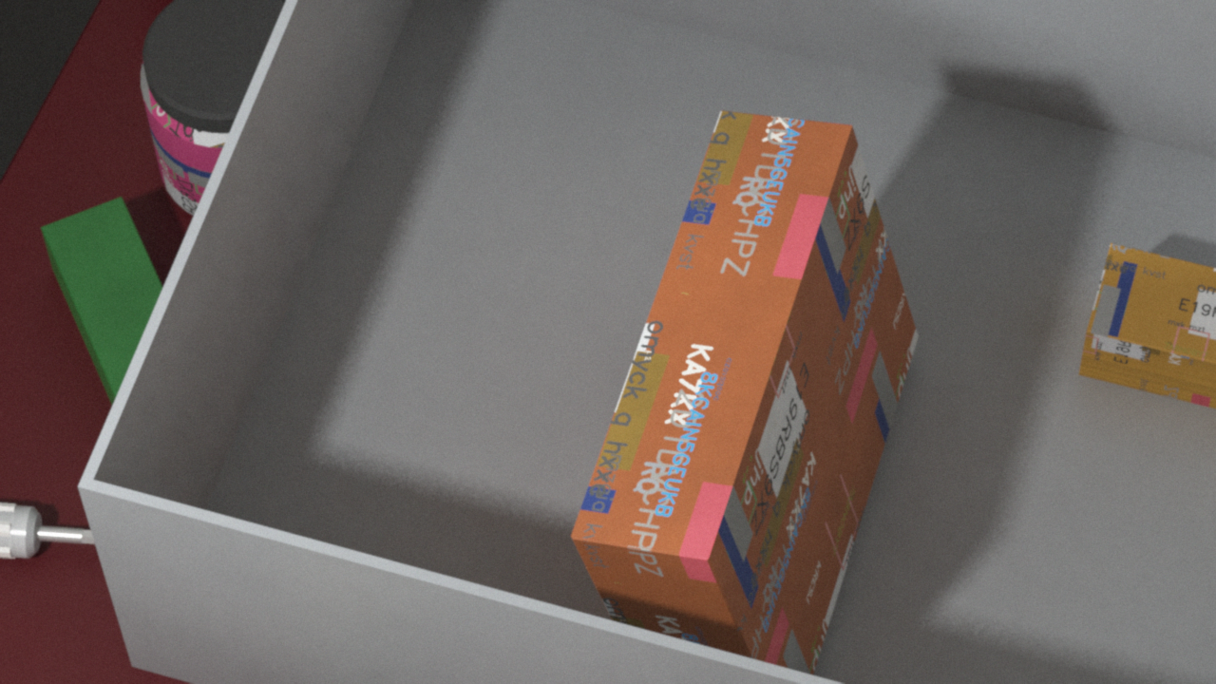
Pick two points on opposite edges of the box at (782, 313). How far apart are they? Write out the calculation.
Physical span ~ 22.8 cm
Opposite edges: (681, 639), (841, 124)
Span in the image = sqrt((841 - 681)**2 + (639 - 124)**2) = 539 px
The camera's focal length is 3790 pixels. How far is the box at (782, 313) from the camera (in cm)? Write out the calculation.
Distance = focal length * physical span / span in the image = 3790 * 22.8 / 539 = 160.3 cm
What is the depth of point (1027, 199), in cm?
178.3
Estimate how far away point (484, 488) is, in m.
1.711
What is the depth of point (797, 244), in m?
1.572
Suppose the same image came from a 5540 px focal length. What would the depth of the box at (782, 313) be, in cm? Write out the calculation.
Distance = focal length * physical span / span in the image = 5540 * 22.8 / 539 = 234.3 cm
